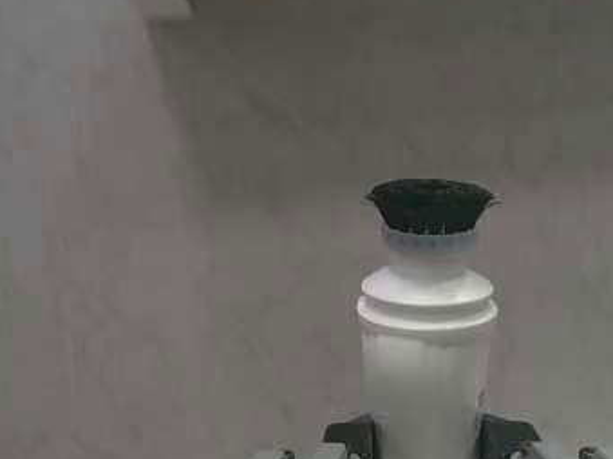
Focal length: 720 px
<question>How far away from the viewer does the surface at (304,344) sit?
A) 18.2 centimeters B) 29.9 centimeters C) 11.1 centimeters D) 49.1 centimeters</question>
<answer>D</answer>
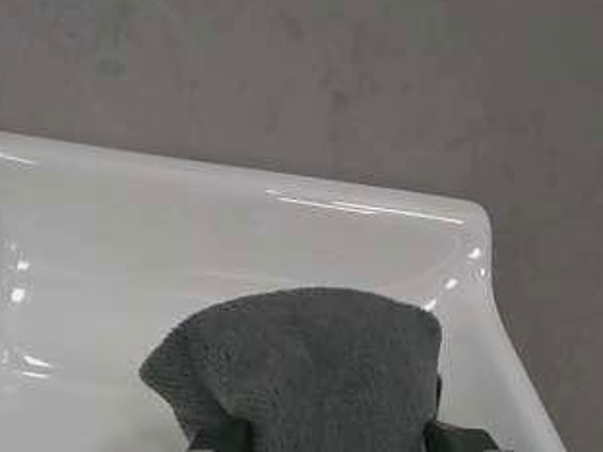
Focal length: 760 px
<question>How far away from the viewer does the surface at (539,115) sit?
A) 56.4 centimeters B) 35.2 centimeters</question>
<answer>B</answer>
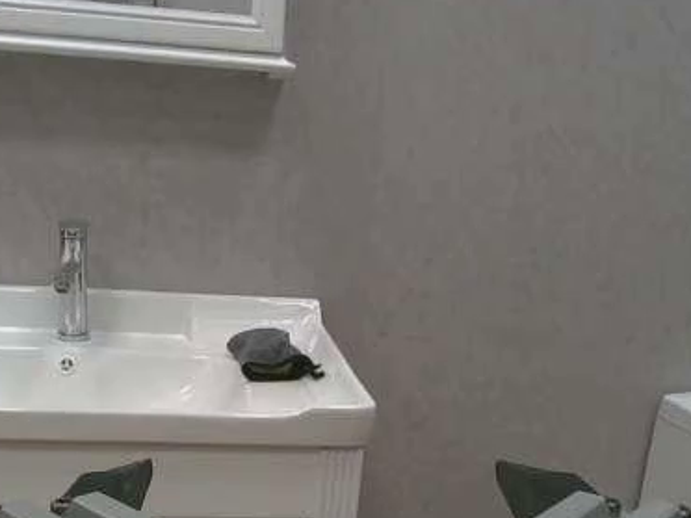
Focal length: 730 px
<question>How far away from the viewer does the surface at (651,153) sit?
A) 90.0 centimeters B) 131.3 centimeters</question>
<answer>B</answer>
